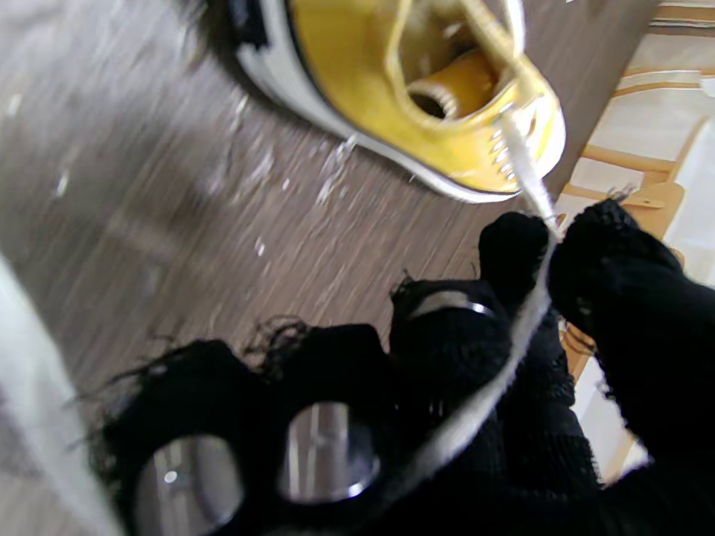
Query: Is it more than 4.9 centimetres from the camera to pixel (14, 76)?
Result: yes
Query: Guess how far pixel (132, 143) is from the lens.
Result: approximately 13.2 centimetres
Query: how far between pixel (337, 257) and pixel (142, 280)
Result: approximately 10.3 centimetres
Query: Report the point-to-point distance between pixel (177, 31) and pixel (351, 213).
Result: approximately 11.7 centimetres
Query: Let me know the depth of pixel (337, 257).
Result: approximately 23.0 centimetres
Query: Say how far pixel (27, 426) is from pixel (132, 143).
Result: approximately 9.2 centimetres
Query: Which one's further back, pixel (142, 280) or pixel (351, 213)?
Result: pixel (351, 213)
